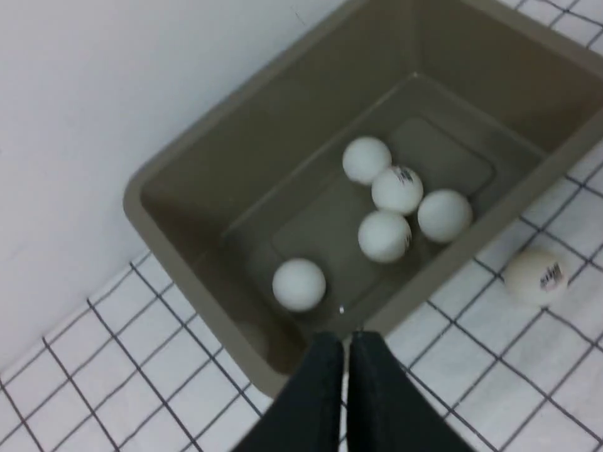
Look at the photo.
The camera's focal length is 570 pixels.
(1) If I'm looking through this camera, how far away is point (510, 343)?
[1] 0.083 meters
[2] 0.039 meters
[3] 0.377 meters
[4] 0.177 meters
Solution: [3]
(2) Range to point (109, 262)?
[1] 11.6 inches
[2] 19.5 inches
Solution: [2]
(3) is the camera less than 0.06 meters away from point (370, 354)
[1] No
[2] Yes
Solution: [1]
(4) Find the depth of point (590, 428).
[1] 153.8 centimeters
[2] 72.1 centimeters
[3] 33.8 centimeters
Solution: [3]
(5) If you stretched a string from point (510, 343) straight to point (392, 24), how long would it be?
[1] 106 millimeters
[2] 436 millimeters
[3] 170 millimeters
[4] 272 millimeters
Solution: [4]
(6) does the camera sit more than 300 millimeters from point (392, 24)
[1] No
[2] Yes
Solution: [2]
